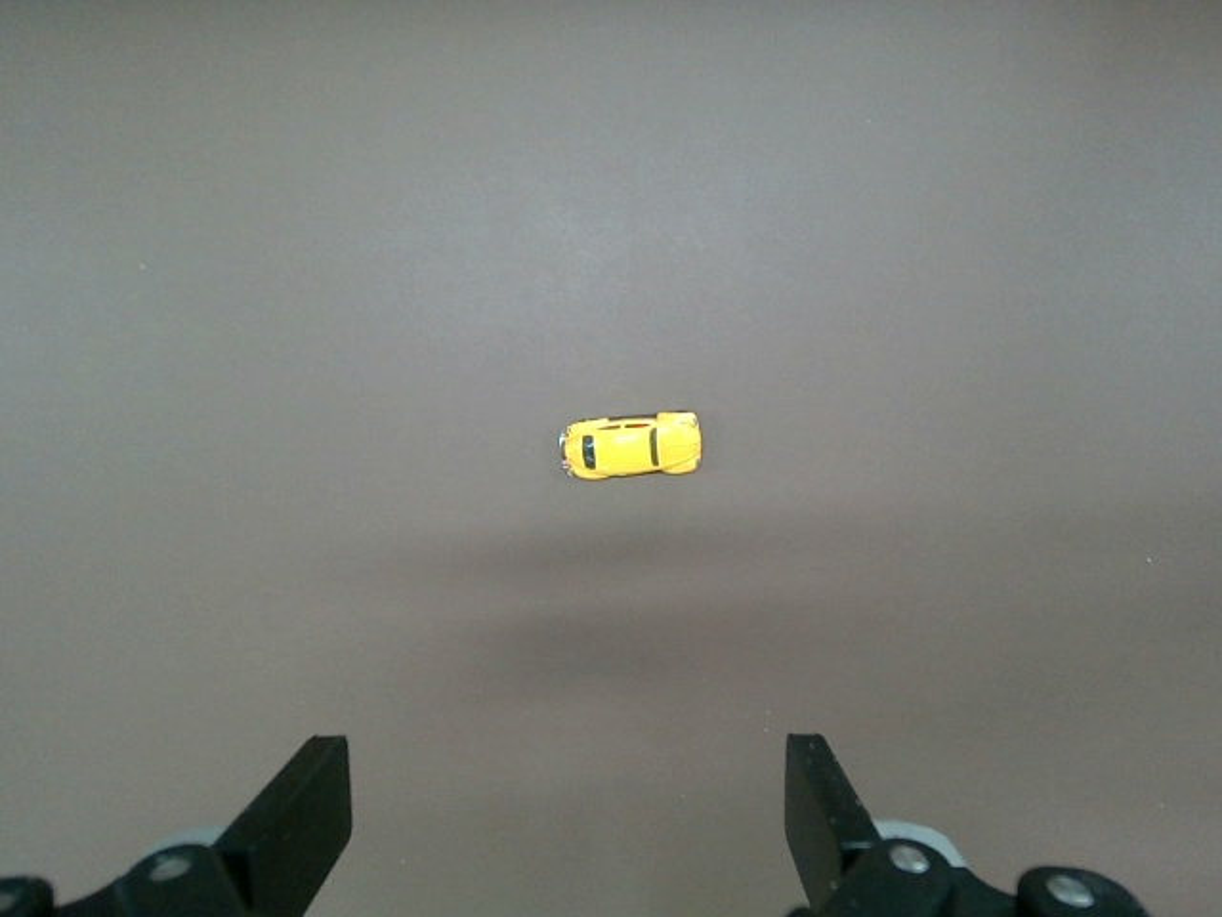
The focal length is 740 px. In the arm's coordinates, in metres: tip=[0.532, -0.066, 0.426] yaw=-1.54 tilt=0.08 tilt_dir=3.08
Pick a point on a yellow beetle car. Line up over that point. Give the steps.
Yellow beetle car: pixel (631, 446)
Going straight down, the gripper lands at: (607, 459)
Gap right in the image ≈ 0.018 m
Gap up in the image ≈ 0.010 m
Image right, in the arm's axes = (cos(yaw), sin(yaw)) = (cos(-1.54), sin(-1.54)) = (0.031, -1.000)
Image up, in the arm's axes = (-sin(yaw), cos(yaw)) = (1.000, 0.031)
Move = gap right × image right + gap up × image up = 0.018 × (0.031, -1.000) + 0.010 × (1.000, 0.031) = (0.011, -0.018) m
New position = tip + move = (0.532, -0.066) + (0.011, -0.018) = (0.543, -0.084) m
Length of the move = √(0.011² + (-0.018)²) = 0.021 m
Lined up to begin with (within 0.02 m)? 0.021 ≥ 0.02, so no
